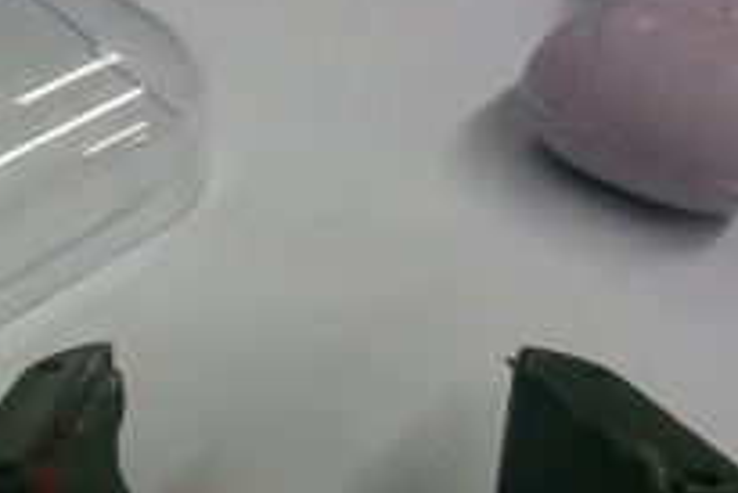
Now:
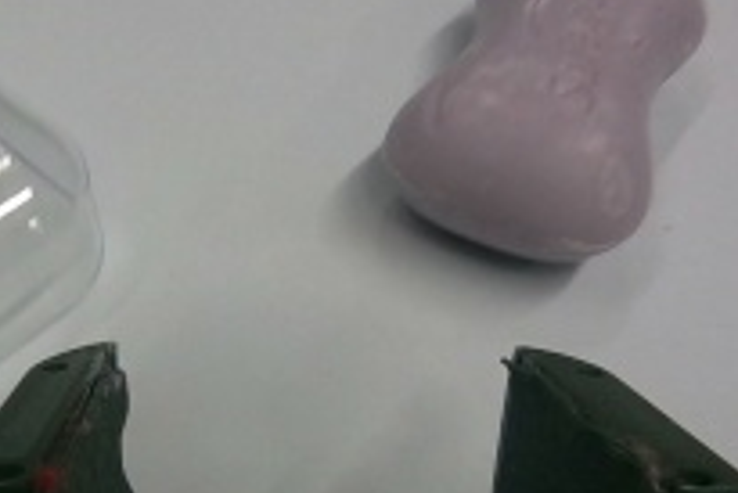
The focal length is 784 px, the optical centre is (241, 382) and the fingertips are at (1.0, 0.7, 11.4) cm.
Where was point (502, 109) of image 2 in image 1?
[669, 32]
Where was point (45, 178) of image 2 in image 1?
[147, 90]
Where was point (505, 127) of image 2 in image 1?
[671, 51]
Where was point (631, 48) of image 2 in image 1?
out of view
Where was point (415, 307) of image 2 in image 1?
[545, 251]
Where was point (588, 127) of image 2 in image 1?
out of view
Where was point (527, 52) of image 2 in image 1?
out of view
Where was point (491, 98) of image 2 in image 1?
[656, 21]
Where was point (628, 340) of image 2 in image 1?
out of view
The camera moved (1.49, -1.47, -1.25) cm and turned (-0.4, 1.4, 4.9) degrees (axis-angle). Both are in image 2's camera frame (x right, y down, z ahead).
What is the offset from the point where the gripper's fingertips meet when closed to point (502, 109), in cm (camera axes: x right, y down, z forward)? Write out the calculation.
Same point in image 1: (669, 32)
Lens distortion: small
Corrected for the turn = (669, 32) rotated by (0.4, -1.4, -4.9) degrees = (615, -4)
Disparity in x = 615 - 502 = 113 px
Pixels from centre = 615 - 241 = 374 px
Depth = (focal length × move right - pixels from centre × move ahead) / disparity = (784 × 1.49 - 374 × (-1.25)) / 113 = (1168.16 - (-467.5)) / 113 = 1635.66 / 113 = 14.5 cm
Right of the camera = (x - centre x) × depth / focal length = (502 - 241) × 14.5 / 784 = 4.8 cm
Down from the camera = (y - centre y) × depth / focal length = (109 - 382) × 14.5 / 784 = -5.0 cm
From the fingertips = (right, down, depth) - fingertips = (4.8, -5.0, 14.5) - (1.0, 0.7, 11.4) = (3.8, -5.7, 3.1) cm
Is that point where the fingertips would close? no
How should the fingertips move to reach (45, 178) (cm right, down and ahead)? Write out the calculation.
Same point in image 1: (147, 90)
Lens distortion: small
Corrected for the turn = (147, 90) rotated by (0.4, -1.4, -4.9) degrees = (102, 93)
Disparity in y = 93 - 178 = -85 px
Pixels from centre = 93 - 382 = -289 px
Depth = (focal length × move down - pixels from centre × move ahead) / disparity = (784 × (-1.47) - (-289) × (-1.25)) / (-85) = (-1152.48 - 361.25) / (-85) = -1513.73 / (-85) = 17.8 cm
Right of the camera = (x - centre x) × depth / focal length = (45 - 241) × 17.8 / 784 = -4.5 cm
Down from the camera = (y - centre y) × depth / focal length = (178 - 382) × 17.8 / 784 = -4.6 cm
From the fingertips = (right, down, depth) - fingertips = (-4.5, -4.6, 17.8) - (1.0, 0.7, 11.4) = (-5.5, -5.3, 6.4) cm
Is that point where the fingertips would close? no
